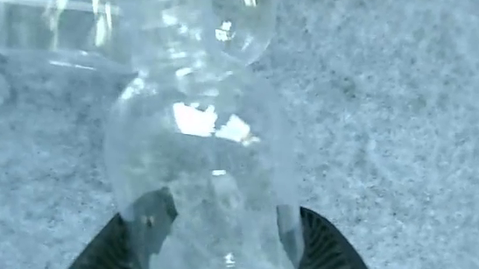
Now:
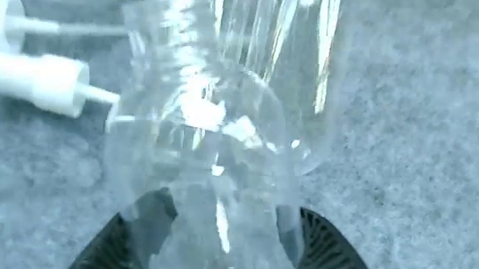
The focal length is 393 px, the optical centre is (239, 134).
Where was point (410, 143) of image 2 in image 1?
[385, 18]
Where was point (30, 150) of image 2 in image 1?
out of view
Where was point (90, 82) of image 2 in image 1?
out of view
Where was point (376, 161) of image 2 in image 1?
[344, 45]
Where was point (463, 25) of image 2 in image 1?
out of view
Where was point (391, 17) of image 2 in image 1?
out of view
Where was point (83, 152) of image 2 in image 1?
out of view
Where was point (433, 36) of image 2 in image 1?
out of view
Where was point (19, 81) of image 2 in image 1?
out of view
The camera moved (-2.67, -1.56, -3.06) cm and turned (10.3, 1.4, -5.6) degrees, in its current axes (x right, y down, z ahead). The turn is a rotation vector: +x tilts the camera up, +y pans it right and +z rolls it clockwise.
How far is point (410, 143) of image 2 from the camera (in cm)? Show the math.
In image 1: (385, 18)
Lens distortion: small
Without the rotation = (385, 18) rotated by (-10.3, -1.4, 5.6) degrees = (376, 106)
Disparity in y = 106 − 143 = -37 px
Pixels from centre = 106 − 134 = -28 px
Depth = (focal length × move down − pixels from centre × move ahead) ÷ disparity = (393 × (-1.56) − (-28) × (-3.06)) ÷ (-37) = (-613.08 − 85.68) ÷ (-37) = -698.76 ÷ (-37) = 18.9 cm
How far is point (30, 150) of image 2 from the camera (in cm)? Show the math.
In image 1: out of view, so can't triangulate
Depth by eye ≈ 17.8 cm
